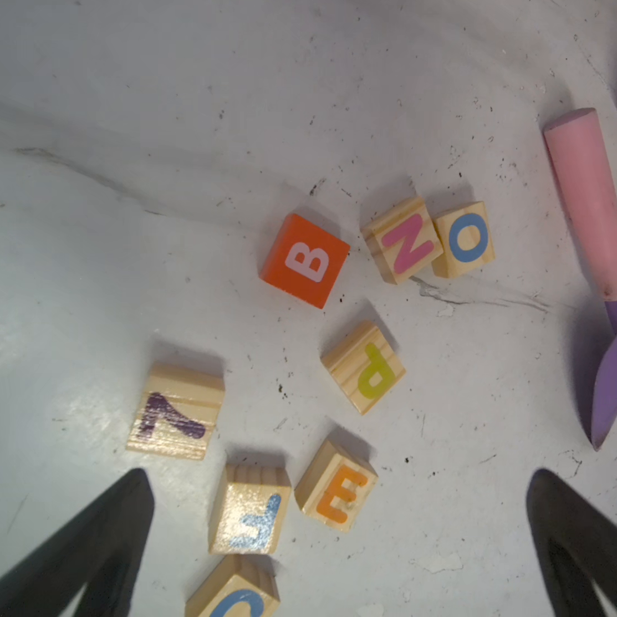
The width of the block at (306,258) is 3.0 cm.
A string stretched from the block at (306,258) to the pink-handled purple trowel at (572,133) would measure 15.8 cm.
